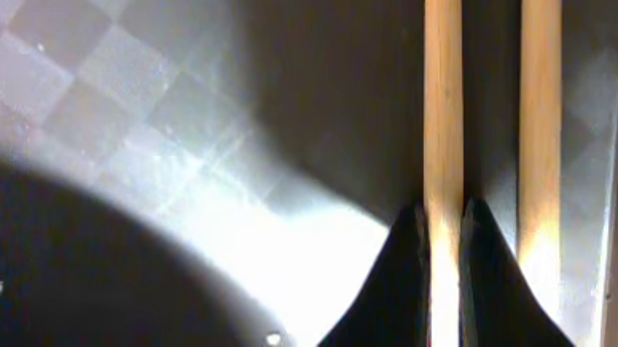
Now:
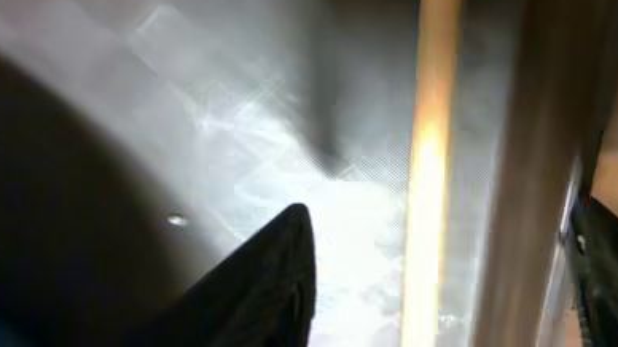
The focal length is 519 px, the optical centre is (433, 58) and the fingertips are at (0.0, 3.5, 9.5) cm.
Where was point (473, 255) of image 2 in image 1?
[589, 332]
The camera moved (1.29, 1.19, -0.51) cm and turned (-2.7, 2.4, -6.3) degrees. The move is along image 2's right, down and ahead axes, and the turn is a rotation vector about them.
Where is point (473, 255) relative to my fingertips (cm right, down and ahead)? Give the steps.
Same point in image 1: (589, 332)
Lens distortion: small
Corrected for the turn = (589, 332) rotated by (2.7, -2.4, 6.3) degrees = (534, 313)
Parallax in x = 534 - 473 = 61 px
Pixels from centre = 534 - 433 = 101 px
Depth = (focal length * move right - pixels from centre * move ahead) / parallax = (519 * 1.29 - 101 * (-0.51)) / 61 = (669.51 - (-51.51)) / 61 = 721.02 / 61 = 11.8 cm
Right of the camera = (x - centre x) * depth / focal length = (473 - 433) * 11.8 / 519 = 0.9 cm
Down from the camera = (y - centre y) * depth / focal length = (255 - 58) * 11.8 / 519 = 4.5 cm
From the fingertips = (right, down, depth) - fingertips = (0.9, 4.5, 11.8) - (0.0, 3.5, 9.5) = (0.9, 1.0, 2.3) cm
Would closing now pinch that exact spot? no
